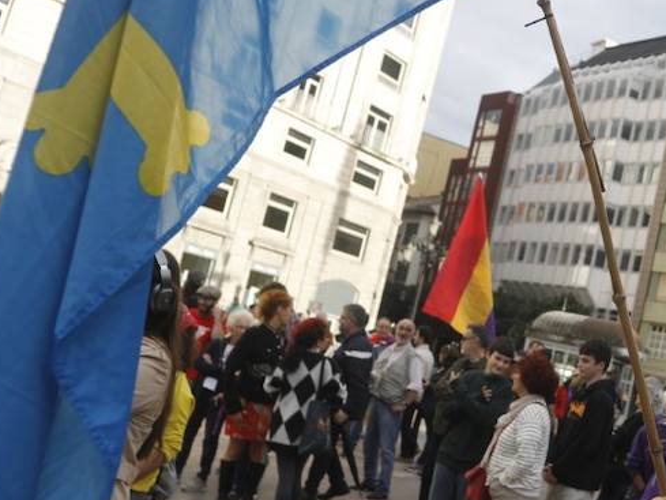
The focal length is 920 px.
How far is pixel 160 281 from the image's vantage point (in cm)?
365

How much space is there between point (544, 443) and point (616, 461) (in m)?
2.62

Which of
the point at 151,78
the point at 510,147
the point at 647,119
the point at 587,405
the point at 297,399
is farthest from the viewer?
the point at 510,147

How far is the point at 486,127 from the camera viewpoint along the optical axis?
254 ft

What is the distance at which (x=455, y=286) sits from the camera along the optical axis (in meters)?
10.1

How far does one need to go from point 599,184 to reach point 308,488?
26.3 ft

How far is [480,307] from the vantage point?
9.96m

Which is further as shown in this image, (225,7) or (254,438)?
(254,438)

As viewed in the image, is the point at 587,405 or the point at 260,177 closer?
the point at 587,405

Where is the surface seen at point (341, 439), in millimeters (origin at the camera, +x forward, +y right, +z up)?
(12619, 190, -2481)

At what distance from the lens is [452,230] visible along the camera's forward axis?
79.0 meters

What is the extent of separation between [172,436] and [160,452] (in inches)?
26.2

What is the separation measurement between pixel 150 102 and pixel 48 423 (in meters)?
0.80

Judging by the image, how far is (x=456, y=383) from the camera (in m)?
7.26

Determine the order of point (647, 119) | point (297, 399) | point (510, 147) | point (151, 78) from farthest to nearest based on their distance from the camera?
point (510, 147) → point (647, 119) → point (297, 399) → point (151, 78)

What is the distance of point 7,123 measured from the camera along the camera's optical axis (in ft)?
102

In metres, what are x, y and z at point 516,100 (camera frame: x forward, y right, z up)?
(74.62, 15.20, 12.45)

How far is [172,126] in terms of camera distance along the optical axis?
2.51m

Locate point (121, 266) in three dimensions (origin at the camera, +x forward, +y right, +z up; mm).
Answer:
(2381, -473, -33)

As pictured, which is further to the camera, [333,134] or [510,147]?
[510,147]

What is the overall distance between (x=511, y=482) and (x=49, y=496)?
4485 millimetres

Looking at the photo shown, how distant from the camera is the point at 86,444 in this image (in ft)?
7.74

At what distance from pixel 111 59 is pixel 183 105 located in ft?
0.69
